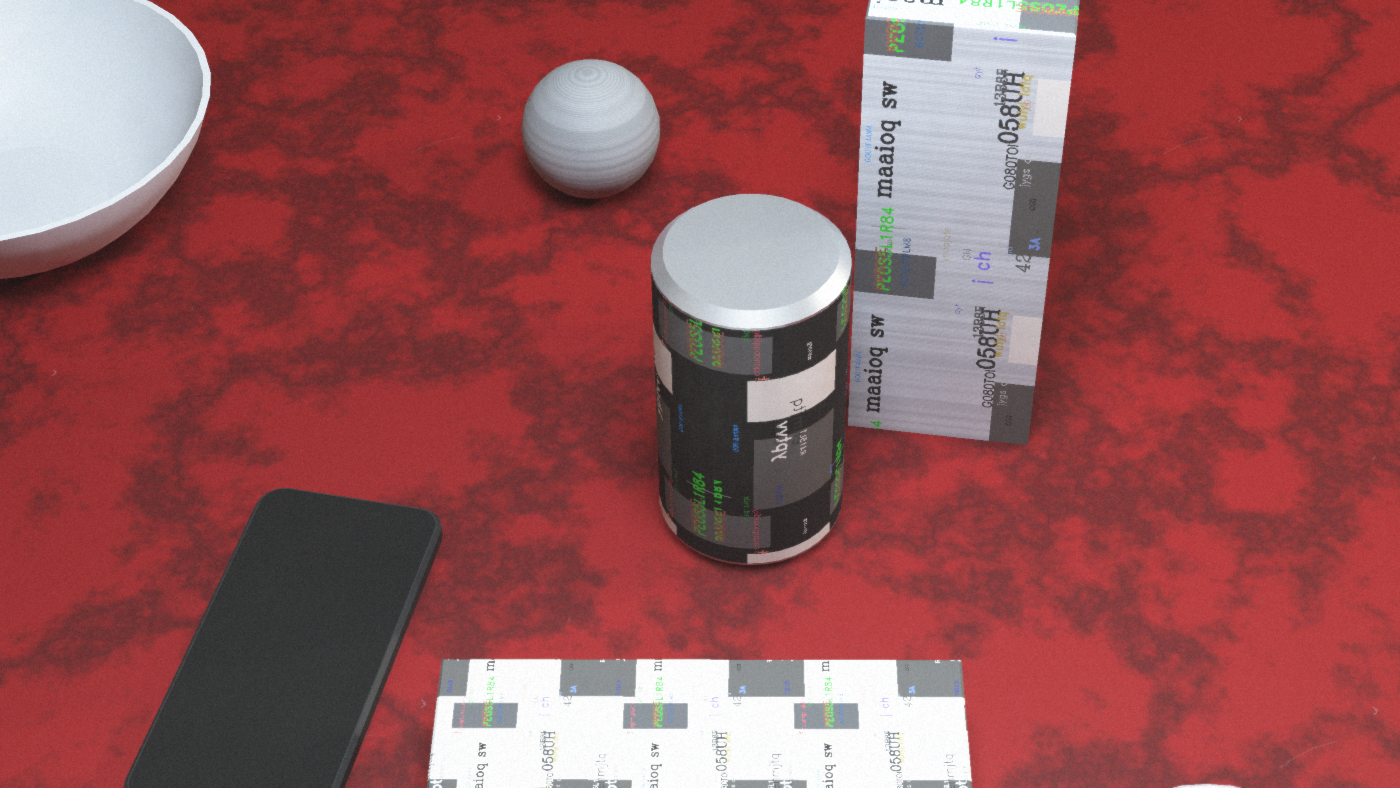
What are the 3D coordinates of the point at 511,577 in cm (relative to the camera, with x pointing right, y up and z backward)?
(-6.7, -6.5, -83.9)

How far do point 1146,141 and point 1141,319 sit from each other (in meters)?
0.112

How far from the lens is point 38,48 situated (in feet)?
3.337

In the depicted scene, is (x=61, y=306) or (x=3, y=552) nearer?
(x=3, y=552)

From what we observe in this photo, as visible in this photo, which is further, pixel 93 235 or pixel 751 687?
pixel 93 235

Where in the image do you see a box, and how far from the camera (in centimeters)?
(956, 211), 80.9 centimeters

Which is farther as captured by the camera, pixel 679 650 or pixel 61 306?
pixel 61 306

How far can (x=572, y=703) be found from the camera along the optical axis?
75.4 cm

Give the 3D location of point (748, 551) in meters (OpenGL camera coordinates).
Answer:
(0.017, -0.055, -0.831)

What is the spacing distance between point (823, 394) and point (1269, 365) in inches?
8.42

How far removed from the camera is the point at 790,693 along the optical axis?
29.74 inches

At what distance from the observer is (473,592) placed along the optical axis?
0.835 metres

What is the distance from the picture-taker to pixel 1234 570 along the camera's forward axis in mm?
837

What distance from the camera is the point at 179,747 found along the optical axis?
2.552 ft

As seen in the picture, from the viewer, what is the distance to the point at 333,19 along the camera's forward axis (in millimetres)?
1080

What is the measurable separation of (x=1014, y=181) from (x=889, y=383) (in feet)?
0.351

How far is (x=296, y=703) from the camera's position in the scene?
79.0cm

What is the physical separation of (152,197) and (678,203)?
0.212 meters
